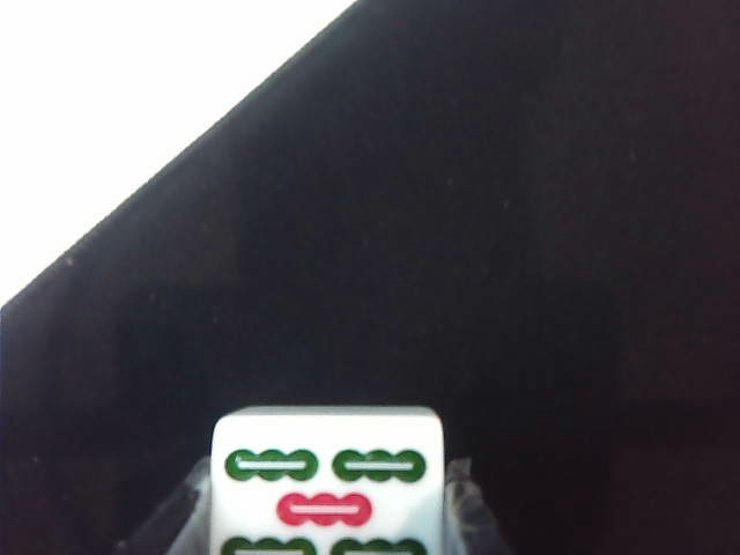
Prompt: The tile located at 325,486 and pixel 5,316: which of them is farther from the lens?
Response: Pixel 5,316.

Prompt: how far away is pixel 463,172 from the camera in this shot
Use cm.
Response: 12.4 cm.

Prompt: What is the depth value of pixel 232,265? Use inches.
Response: 4.8 in.

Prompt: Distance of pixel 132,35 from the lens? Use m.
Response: 0.123 m.

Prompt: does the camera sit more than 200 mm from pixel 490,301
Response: No.

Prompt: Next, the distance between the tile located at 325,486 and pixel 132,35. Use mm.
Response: 110 mm.

